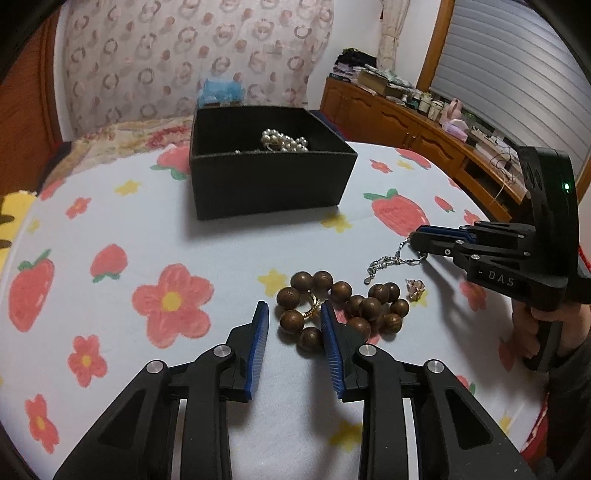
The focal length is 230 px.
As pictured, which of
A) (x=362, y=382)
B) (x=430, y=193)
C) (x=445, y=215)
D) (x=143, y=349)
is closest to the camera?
(x=362, y=382)

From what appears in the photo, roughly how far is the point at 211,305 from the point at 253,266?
4.0 centimetres

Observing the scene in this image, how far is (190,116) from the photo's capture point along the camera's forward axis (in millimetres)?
1009

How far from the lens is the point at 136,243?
0.144 m

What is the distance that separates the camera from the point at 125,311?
111 millimetres

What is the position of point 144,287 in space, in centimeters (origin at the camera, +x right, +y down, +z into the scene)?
(-10.0, 2.4, 12.5)

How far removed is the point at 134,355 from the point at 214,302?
0.203 ft

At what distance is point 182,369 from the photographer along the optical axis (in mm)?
66

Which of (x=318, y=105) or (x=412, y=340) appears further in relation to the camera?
(x=318, y=105)

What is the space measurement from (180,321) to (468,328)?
223 mm

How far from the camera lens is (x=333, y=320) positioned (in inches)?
3.92

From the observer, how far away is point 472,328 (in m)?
0.147

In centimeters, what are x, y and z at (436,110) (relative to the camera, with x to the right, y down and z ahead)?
(102.1, -101.6, 117.5)

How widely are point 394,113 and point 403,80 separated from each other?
15.85 inches

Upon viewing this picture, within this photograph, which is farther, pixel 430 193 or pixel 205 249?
pixel 430 193

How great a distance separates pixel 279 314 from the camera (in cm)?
13.4

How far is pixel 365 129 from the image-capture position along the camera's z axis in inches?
60.63

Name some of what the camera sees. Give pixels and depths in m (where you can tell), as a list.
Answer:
- wooden sideboard [424,129]: 1.091 m
- chain [391,258]
- gold ring [312,308]
- brown wooden bead bracelet [370,309]
- black box [266,173]: 0.155 m
